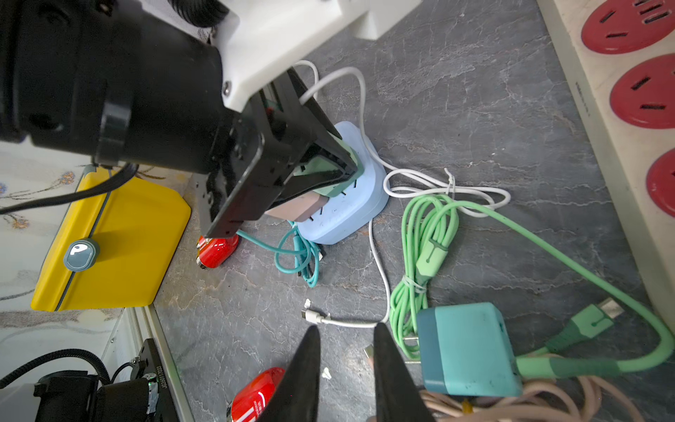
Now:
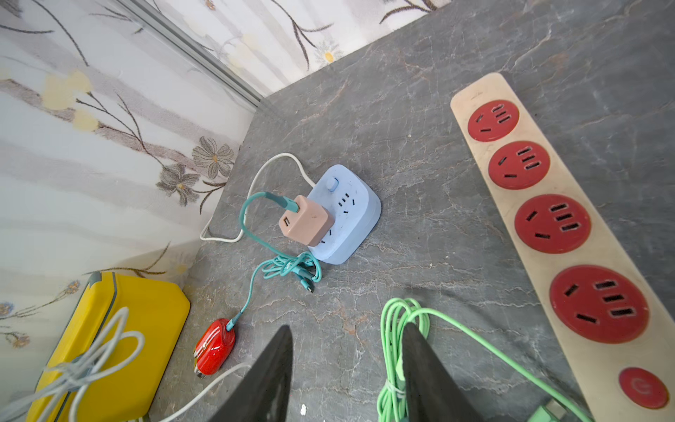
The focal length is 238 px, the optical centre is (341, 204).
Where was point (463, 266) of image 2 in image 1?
[513, 163]
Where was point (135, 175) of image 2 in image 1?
hidden
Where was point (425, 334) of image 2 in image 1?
[453, 233]
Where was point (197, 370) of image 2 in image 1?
[199, 262]
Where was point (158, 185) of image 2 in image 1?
hidden
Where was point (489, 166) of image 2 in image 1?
[584, 26]
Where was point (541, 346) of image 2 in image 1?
[603, 247]
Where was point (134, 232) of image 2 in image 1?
hidden
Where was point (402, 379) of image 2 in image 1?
[423, 274]
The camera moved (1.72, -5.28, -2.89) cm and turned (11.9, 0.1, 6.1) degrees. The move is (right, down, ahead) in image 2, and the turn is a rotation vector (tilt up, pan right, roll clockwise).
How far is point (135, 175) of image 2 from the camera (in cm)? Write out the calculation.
In image 1: hidden, so can't triangulate
Estimated depth ≈ 54.8 cm
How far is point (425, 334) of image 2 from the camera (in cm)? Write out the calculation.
In image 1: (453, 233)
Lens distortion: small, but non-square pixels can throw off triangulation
Estimated depth ≈ 19.1 cm
